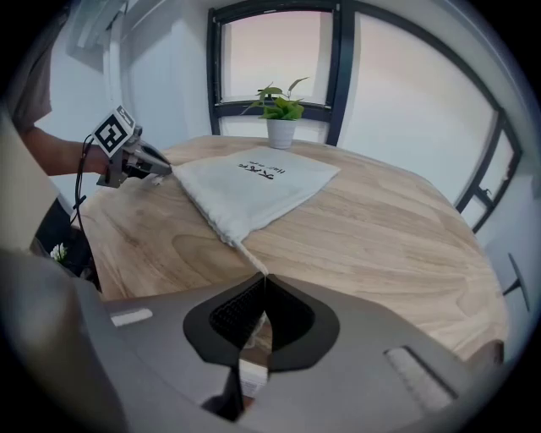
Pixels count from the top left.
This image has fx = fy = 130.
What distance separates pixel (215, 145) from the bag at (253, 181)? 39.3 cm.
What distance separates pixel (186, 254) from pixel (303, 98)? 102.7 cm.
What distance separates pixel (158, 178) from pixel (306, 137)? 91.7 cm.
What distance separates pixel (350, 143) from pixel (253, 270)? 102.0 cm.
